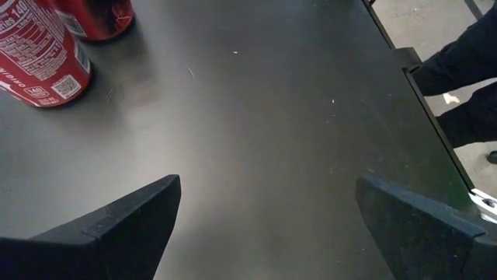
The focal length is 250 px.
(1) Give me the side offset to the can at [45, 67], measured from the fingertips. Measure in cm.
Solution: Left: 15.6 cm.
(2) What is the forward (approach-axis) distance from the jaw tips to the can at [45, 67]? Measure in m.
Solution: Around 0.087 m.
